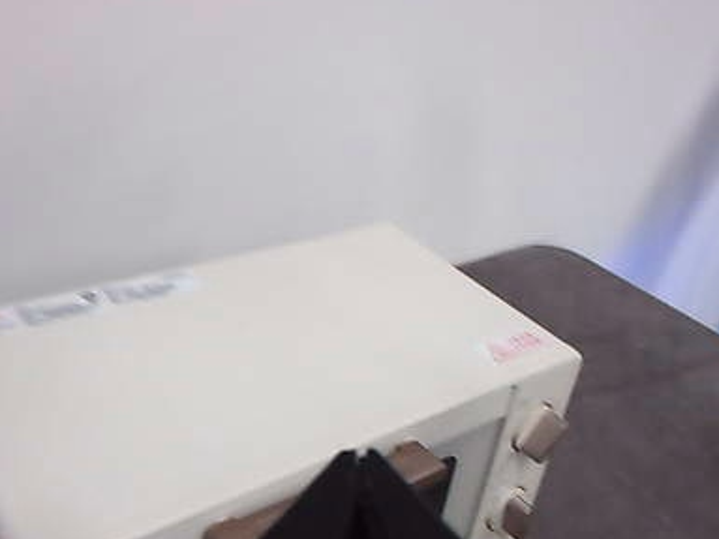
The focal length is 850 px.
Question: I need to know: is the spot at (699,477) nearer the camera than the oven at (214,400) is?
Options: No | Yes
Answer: No

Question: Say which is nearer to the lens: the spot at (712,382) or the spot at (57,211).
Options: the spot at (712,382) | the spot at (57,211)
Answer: the spot at (57,211)

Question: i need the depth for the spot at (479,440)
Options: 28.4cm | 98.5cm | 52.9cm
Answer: 52.9cm

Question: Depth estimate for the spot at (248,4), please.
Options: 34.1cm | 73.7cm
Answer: 73.7cm

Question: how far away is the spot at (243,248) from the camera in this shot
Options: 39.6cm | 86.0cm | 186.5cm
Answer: 86.0cm

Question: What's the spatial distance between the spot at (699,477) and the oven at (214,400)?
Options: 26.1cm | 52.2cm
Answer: 52.2cm

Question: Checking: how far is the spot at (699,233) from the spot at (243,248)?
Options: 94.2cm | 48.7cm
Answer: 94.2cm

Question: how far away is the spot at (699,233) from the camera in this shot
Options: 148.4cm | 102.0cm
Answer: 148.4cm

